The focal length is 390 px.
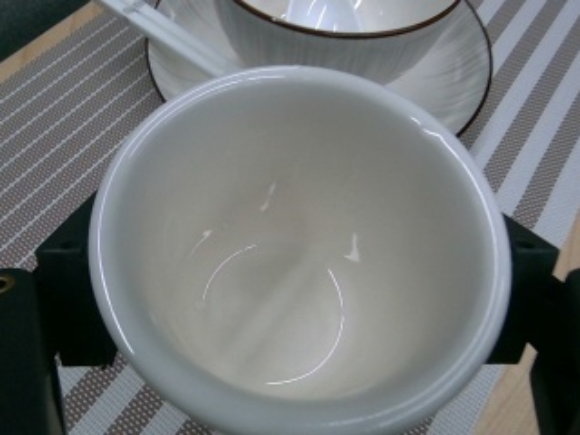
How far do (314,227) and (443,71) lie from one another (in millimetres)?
163

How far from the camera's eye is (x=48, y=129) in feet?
0.688

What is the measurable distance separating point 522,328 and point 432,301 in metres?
0.018

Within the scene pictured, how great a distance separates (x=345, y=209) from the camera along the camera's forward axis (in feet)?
0.342

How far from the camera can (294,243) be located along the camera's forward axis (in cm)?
11.2

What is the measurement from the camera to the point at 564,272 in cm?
19.9

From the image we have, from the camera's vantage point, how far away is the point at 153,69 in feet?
0.639

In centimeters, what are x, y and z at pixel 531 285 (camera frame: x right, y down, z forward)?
(4.8, 1.3, 8.2)

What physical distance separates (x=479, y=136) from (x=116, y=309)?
0.224 m

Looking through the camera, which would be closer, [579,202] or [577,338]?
[577,338]

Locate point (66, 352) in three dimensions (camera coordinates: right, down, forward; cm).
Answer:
(-4.6, 2.8, 7.7)

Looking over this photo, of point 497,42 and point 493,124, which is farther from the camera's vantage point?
point 497,42

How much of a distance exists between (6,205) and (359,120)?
0.188 meters

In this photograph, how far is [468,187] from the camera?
82 mm

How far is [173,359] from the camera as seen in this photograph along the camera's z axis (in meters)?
0.062

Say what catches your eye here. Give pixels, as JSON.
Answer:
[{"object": "small white cup", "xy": [298, 252]}]

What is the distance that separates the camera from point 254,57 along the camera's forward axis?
0.174 meters

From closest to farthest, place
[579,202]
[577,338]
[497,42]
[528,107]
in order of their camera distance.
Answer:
[577,338] < [579,202] < [528,107] < [497,42]
